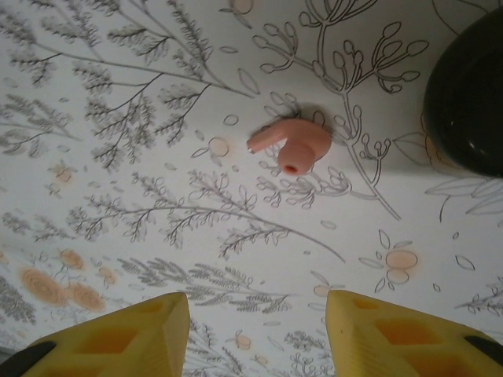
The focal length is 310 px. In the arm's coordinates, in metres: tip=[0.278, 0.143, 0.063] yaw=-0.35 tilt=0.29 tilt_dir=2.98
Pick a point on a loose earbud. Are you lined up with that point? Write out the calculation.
Loose earbud: at (292, 144)
Spot straight below the gripper: (289, 213)
Gap right in the image ≈ 0.002 m
Gap up in the image ≈ 0.038 m
Image right, in the arm's axes = (cos(yaw), sin(yaw)) = (cos(-0.35), sin(-0.35)) = (0.939, -0.343)
Image up, in the arm's axes = (-sin(yaw), cos(yaw)) = (0.343, 0.939)
Move = gap right · image right + gap up · image up = 0.002 · (0.939, -0.343) + 0.038 · (0.343, 0.939) = (0.015, 0.035) m
Target = tip + move = (0.278, 0.143) + (0.015, 0.035) = (0.293, 0.178) m
Length of the move = √(0.015² + 0.035²) = 0.038 m
Lined up (within 0.02 m)? 0.038 ≥ 0.02, so no
